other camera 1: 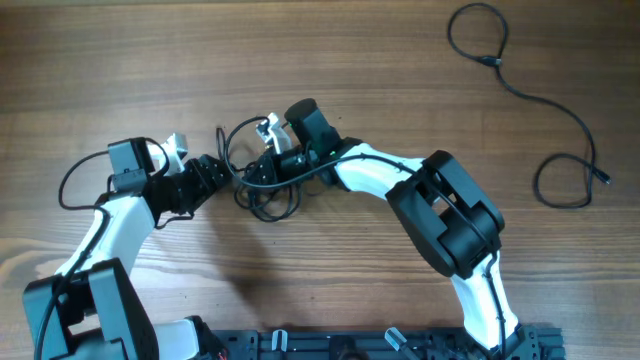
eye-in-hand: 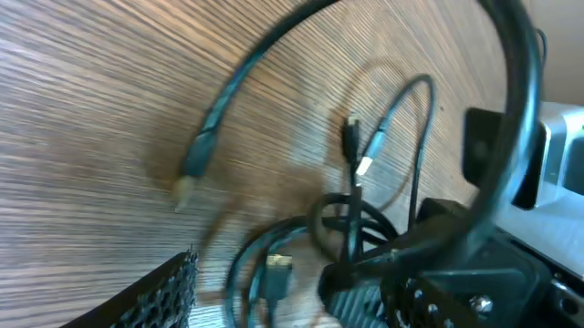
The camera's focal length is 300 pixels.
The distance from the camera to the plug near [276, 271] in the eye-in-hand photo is 16.0 centimetres.
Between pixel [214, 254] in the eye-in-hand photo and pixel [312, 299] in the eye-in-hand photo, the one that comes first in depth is pixel [214, 254] in the eye-in-hand photo.
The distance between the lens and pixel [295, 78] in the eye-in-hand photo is 15.9 centimetres.
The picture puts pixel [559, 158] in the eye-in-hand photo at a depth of 11.5 centimetres.
